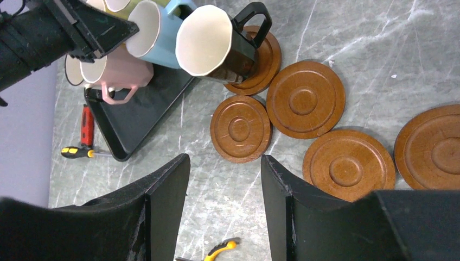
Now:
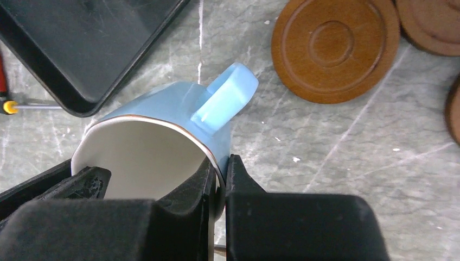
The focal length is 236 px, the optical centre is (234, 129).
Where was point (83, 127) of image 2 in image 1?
[122, 168]
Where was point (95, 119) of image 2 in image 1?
[128, 164]
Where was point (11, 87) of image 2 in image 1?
[94, 142]
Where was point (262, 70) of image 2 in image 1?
[209, 141]
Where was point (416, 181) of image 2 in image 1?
hidden
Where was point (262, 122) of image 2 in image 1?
[209, 172]
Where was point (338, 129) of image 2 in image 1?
[248, 180]
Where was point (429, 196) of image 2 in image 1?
hidden
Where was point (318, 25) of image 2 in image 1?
[233, 119]
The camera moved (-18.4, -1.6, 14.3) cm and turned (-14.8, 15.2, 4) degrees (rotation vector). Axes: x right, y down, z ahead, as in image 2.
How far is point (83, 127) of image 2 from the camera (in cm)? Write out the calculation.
Match in image 1: (122, 168)
Lens distortion: small
With the camera's turn undone = (122, 168) rotated by (14.8, -15.2, -4) degrees = (36, 119)
Shift in x = 36 - 83 = -47 px
Pixels from centre = 36 - 234 = -198 px
Depth = (focal length * move right - pixels from centre * move ahead) / shift = (236 * (-18.4) - (-198) * 14.3) / (-47) = (-4342.4 - (-2831.4)) / (-47) = -1511 / (-47) = 32.1 cm
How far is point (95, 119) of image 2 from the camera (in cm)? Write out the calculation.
Match in image 1: (128, 164)
Lens distortion: small
With the camera's turn undone = (128, 164) rotated by (14.8, -15.2, -4) degrees = (43, 114)
Shift in x = 43 - 95 = -52 px
Pixels from centre = 43 - 234 = -191 px
Depth = (focal length * move right - pixels from centre * move ahead) / shift = (236 * (-18.4) - (-191) * 14.3) / (-52) = (-4342.4 - (-2731.3)) / (-52) = -1611.1 / (-52) = 31.0 cm
